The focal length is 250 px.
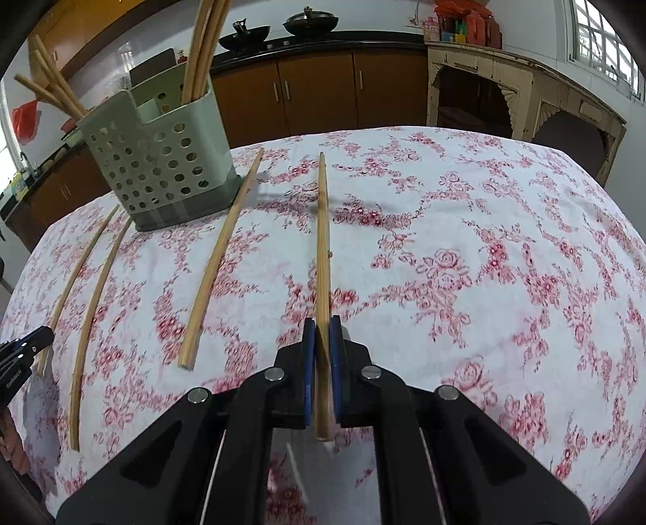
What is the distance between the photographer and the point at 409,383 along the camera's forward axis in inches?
4.24

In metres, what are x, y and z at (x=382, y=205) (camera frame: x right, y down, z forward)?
(0.049, -0.047, 0.198)

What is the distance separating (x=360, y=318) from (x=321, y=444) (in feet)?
0.232

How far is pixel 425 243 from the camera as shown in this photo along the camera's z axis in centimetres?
16.6

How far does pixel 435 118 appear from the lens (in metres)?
1.106

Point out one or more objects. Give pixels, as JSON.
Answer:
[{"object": "pale wooden sideboard", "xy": [525, 101]}]

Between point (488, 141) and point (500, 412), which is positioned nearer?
point (500, 412)

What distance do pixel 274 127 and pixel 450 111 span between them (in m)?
0.926

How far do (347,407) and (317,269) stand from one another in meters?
0.100

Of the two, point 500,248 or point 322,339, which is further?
point 500,248

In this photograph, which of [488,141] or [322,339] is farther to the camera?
[488,141]

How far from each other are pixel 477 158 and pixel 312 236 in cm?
24.3

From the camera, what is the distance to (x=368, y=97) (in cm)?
110.8

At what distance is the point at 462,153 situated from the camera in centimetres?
25.9

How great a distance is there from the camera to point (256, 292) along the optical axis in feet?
0.505

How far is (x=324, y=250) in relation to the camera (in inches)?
6.60

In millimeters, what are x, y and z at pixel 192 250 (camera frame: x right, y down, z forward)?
(-108, -10, 187)

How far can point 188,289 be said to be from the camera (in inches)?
6.33
